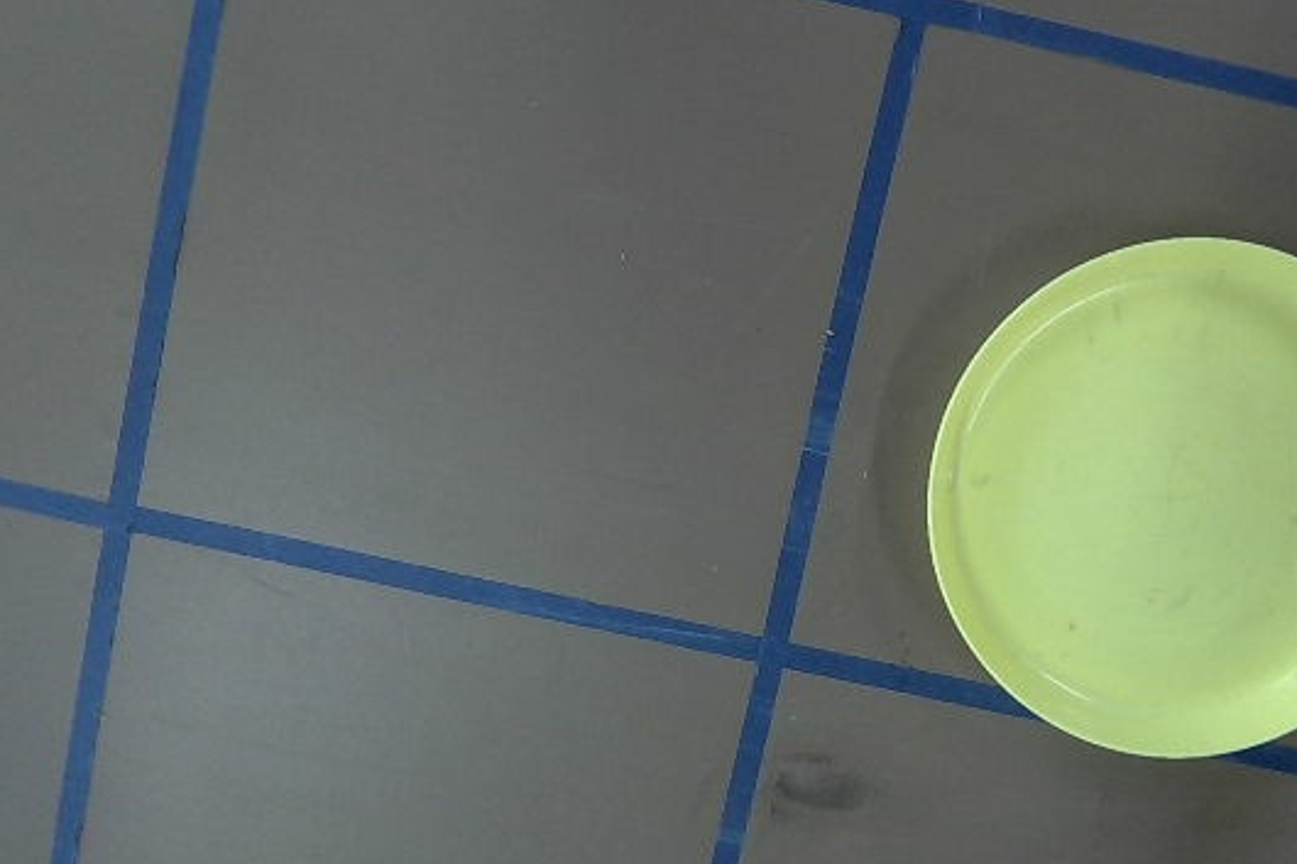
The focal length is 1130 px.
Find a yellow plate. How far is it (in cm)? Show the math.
Location: (1185, 478)
Edges: (1186, 238), (1186, 755)
Size in the image = 755 − 238 = 517 px
True size ≈ 18.5 cm
Distance from the camera = focal length × true size / size in the image = 1130 × 18.5 / 517 = 40.4 cm
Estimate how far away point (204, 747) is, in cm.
42.1
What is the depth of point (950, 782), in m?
0.426
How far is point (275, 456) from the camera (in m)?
0.410
